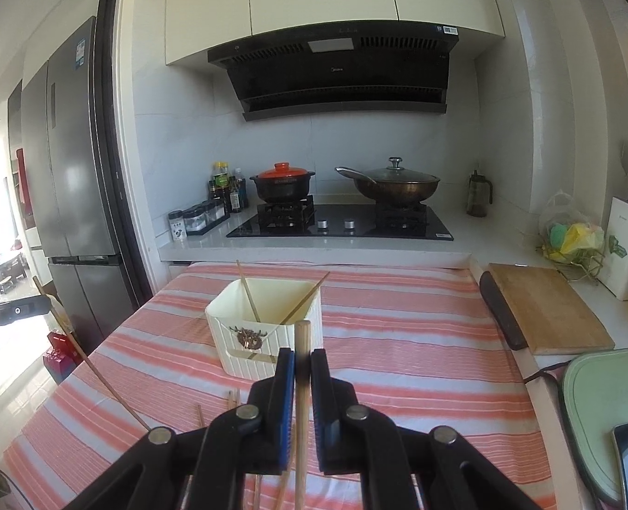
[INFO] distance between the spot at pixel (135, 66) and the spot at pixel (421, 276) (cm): 115.4
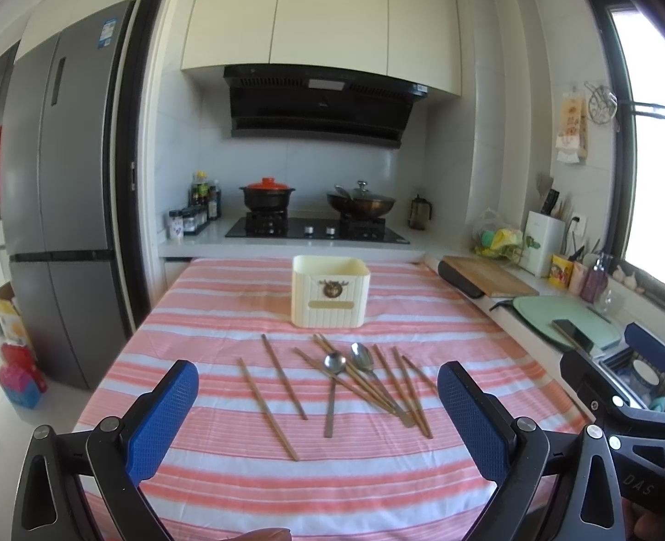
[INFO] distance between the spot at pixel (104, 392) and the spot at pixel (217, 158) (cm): 131.7
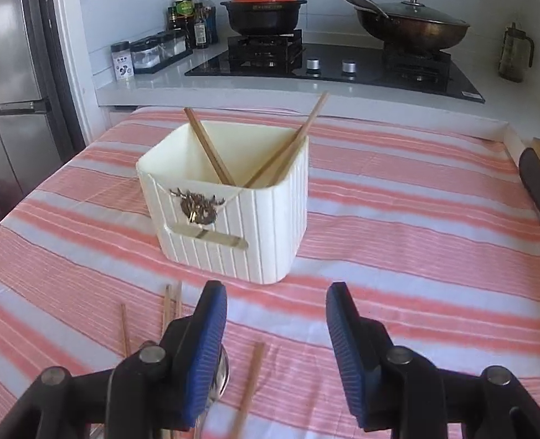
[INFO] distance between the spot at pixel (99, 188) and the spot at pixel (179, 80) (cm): 40.5
